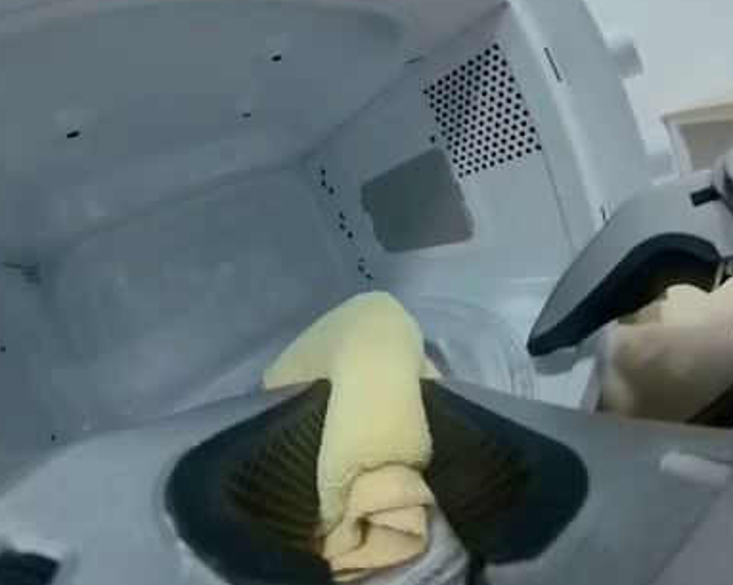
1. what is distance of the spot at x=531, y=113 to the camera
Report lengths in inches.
4.8 inches.
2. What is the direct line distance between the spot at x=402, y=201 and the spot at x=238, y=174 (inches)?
6.2 inches.
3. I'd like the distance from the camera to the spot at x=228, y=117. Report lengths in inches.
6.3 inches.
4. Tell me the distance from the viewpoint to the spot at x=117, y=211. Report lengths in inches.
7.1 inches.
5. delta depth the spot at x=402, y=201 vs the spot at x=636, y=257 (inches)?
5.2 inches.
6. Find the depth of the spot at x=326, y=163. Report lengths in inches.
10.6 inches.
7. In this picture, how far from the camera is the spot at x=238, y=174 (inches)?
9.6 inches.
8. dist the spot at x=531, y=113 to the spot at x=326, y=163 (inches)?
7.9 inches.
